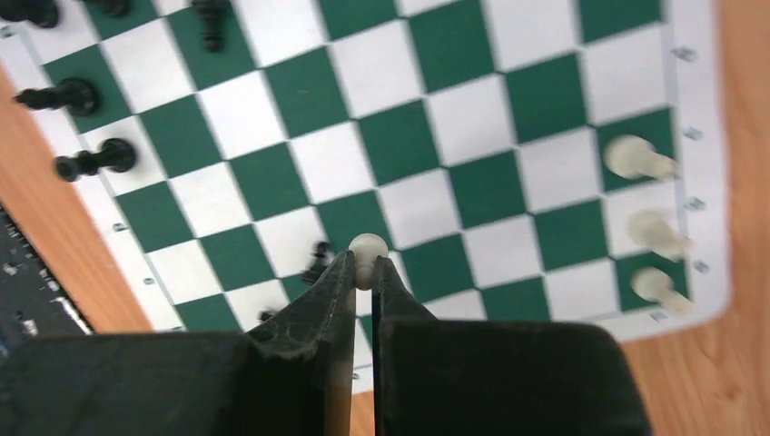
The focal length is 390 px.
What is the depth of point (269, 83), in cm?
19.4
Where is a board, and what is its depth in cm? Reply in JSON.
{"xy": [408, 120], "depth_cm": 19.5}
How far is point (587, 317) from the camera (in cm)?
22.5
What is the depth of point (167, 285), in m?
0.240
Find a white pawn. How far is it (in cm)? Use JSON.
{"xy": [632, 159], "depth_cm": 18.6}
